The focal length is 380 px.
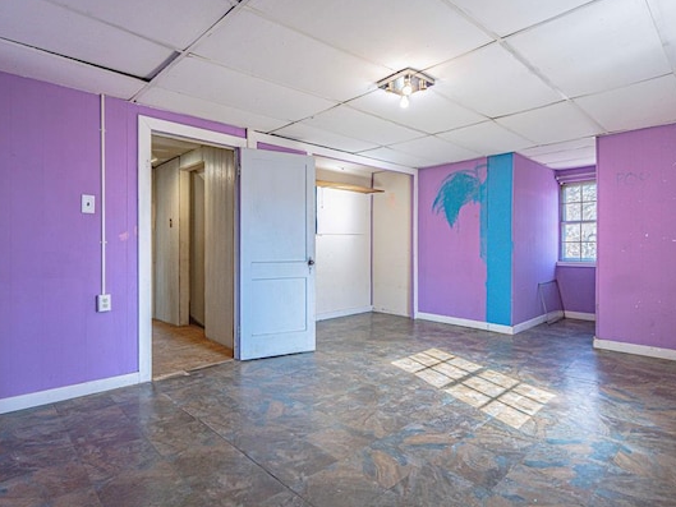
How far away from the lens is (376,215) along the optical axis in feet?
23.0

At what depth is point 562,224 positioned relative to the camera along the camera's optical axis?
22.3 ft

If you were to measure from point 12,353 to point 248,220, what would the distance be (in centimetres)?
218

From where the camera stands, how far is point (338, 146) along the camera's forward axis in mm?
4866

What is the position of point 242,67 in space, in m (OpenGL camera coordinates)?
(-0.68, 1.33, -2.71)

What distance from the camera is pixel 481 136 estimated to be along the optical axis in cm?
442

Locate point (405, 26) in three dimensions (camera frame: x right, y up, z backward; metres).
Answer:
(0.39, 1.32, -2.20)

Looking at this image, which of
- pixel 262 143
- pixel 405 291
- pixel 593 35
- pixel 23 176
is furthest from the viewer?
pixel 405 291

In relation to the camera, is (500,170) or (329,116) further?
(500,170)

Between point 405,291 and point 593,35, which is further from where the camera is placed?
point 405,291

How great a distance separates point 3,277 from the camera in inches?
108

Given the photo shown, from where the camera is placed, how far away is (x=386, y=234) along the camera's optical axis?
22.4 feet

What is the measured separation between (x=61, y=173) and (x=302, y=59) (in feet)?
6.81

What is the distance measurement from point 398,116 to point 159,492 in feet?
11.3

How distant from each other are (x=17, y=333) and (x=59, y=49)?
202cm

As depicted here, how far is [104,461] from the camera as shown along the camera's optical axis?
7.14 ft

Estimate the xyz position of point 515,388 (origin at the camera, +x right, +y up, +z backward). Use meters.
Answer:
(1.51, -1.15, -3.31)

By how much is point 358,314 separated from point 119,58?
5.19m

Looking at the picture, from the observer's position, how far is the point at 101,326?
3.18 m

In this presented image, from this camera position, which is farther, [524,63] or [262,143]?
[262,143]

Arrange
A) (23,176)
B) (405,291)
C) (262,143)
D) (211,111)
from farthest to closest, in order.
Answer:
1. (405,291)
2. (262,143)
3. (211,111)
4. (23,176)

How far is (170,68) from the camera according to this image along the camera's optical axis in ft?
8.90

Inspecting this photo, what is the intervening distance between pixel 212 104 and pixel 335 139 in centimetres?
160
